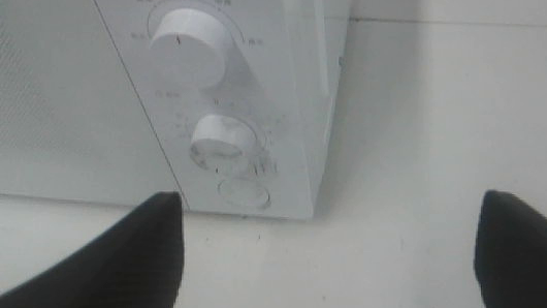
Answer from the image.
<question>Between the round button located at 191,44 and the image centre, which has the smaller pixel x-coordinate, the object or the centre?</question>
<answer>the object</answer>
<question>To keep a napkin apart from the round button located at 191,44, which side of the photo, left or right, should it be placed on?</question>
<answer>right</answer>
